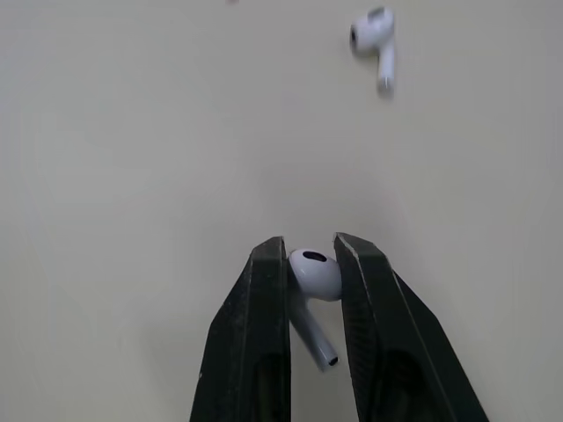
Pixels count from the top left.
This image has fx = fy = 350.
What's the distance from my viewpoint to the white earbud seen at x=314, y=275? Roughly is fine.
~0.09 m.
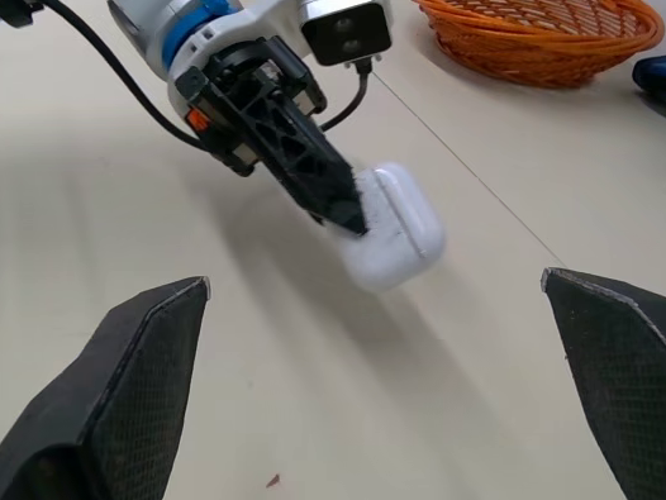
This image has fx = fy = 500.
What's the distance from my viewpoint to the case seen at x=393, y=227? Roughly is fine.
~0.21 m.
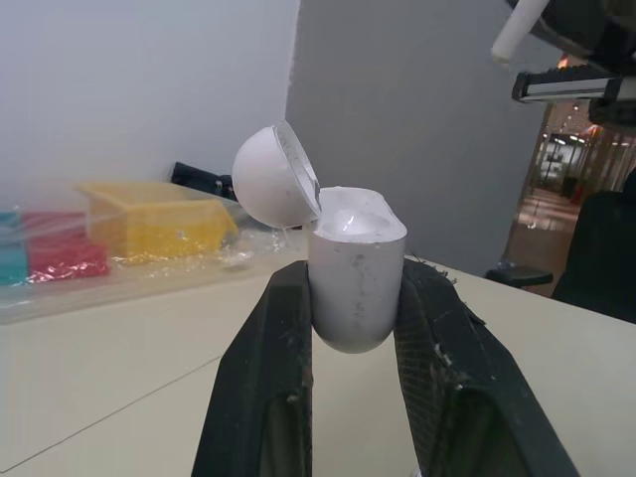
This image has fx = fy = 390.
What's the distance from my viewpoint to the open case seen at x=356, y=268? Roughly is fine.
~0.08 m.
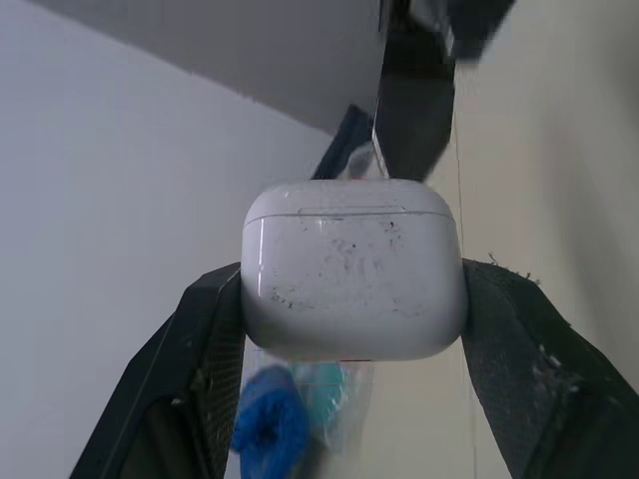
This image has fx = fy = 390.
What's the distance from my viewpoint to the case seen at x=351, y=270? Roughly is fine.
~0.09 m.
